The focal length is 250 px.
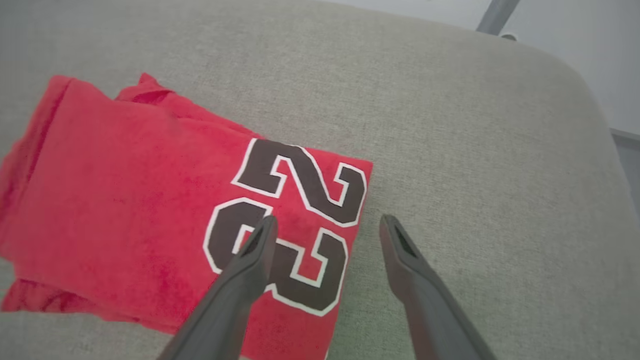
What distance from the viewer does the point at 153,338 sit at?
15.7 cm

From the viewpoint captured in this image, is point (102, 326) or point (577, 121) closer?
point (102, 326)

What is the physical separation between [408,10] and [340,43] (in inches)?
11.47

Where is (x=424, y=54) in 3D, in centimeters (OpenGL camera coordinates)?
(11.6, 13.8, -27.3)

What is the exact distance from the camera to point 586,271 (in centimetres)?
18.2

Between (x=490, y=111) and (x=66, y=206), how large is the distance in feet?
1.106

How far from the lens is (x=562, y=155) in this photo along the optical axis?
227 millimetres

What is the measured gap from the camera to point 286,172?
0.497 ft

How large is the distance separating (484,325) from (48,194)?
27.8 cm

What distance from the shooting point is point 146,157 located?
0.485ft

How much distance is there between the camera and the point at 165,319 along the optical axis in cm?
12.7

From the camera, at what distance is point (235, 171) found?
14.9 cm

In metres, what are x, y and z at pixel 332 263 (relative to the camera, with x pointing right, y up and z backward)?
(0.007, -0.045, -0.137)

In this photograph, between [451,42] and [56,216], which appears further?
[451,42]

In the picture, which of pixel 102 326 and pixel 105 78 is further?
pixel 105 78

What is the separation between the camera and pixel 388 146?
0.698 feet

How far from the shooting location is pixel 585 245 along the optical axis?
0.625 feet

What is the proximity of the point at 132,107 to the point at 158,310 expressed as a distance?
0.122 m

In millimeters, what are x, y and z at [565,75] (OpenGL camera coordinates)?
(292, 125, -284)

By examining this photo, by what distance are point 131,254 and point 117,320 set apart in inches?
2.36

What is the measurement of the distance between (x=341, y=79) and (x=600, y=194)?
256 millimetres
